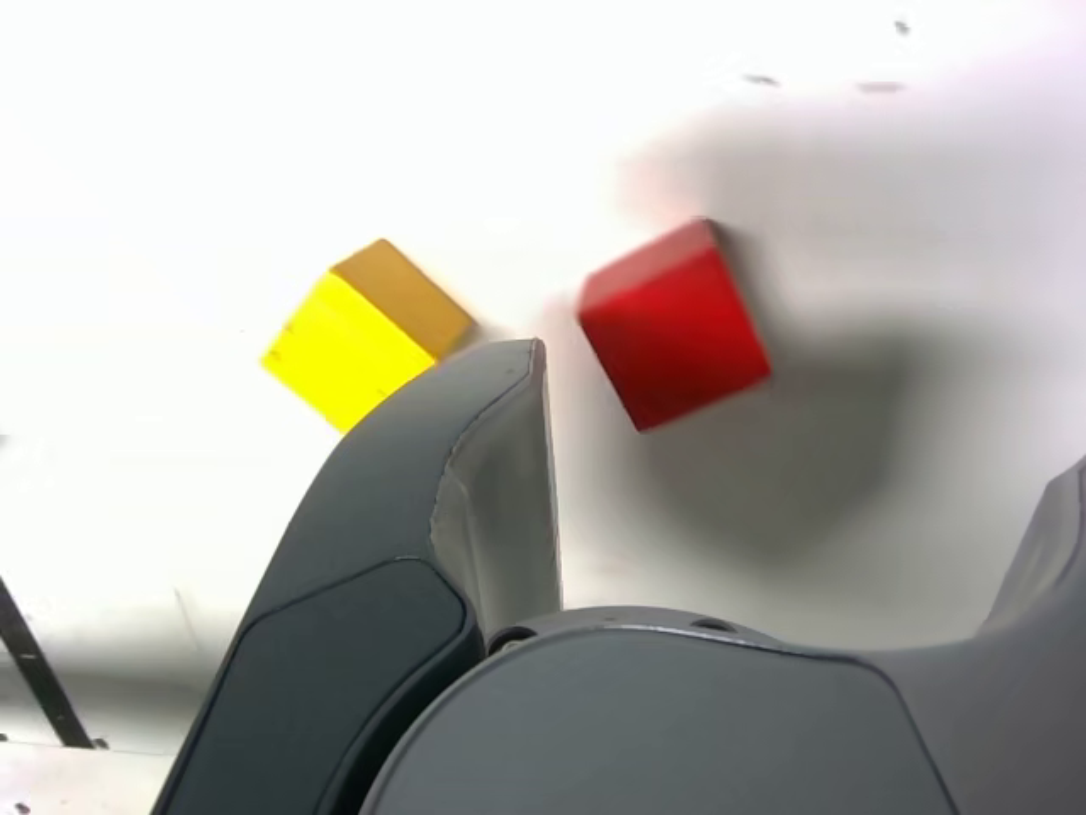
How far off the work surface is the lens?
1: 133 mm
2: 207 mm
2
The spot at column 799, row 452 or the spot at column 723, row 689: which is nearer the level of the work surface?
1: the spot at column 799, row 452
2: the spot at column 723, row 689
1
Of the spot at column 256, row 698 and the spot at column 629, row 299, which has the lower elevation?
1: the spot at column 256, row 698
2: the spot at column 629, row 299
2
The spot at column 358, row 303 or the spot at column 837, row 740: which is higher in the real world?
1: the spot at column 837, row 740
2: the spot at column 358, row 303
1
